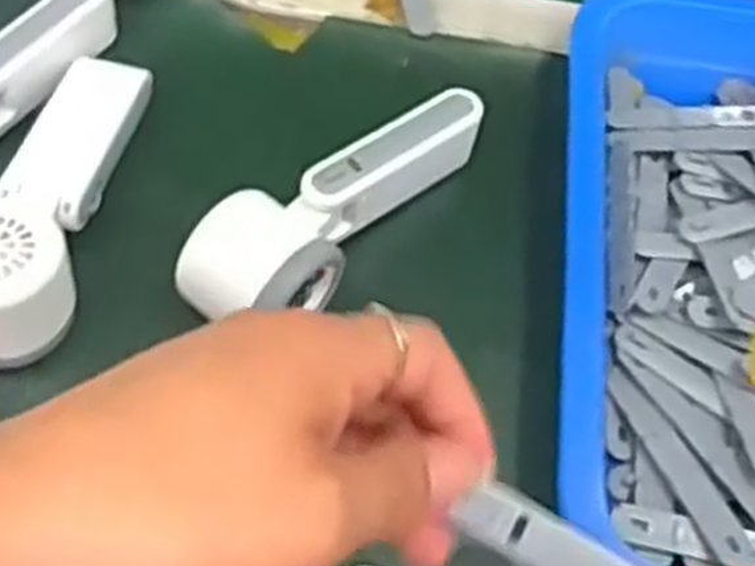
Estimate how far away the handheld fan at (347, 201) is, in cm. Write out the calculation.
Endpoints: (174, 284), (477, 137)
Physical span ≈ 15.7 cm
Span in pixels = √((477 - 174)² + (284 - 137)²) = 337 px
Focal length ≈ 1030 px
Depth = focal length × physical span / span in pixels = 1030 × 15.7 / 337 = 48.0 cm
